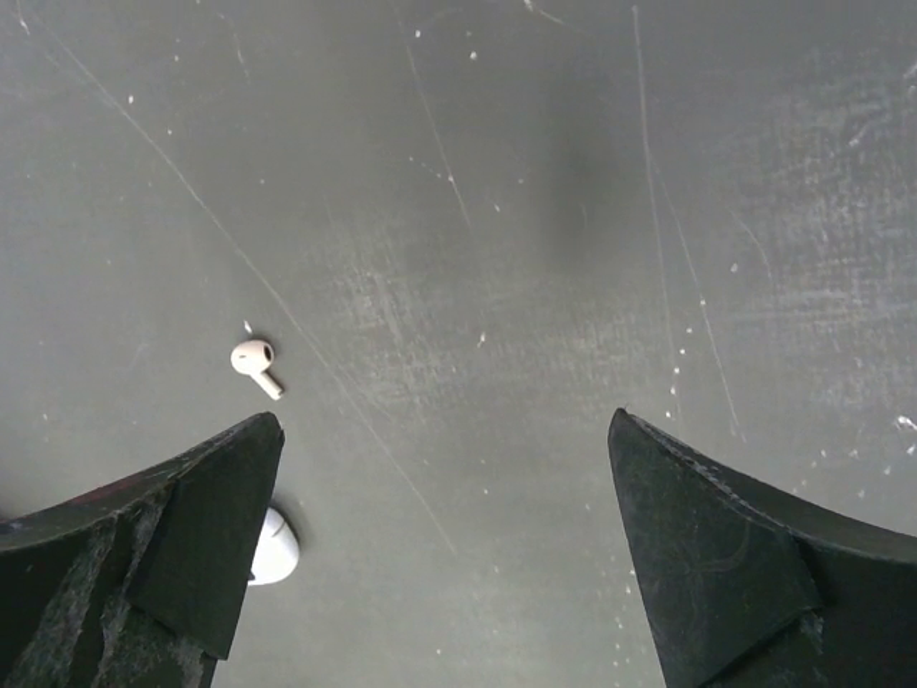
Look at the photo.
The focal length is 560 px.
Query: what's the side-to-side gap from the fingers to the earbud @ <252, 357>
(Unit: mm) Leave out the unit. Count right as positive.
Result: -91
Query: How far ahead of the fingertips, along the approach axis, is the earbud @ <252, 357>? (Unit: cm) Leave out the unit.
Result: 8.3
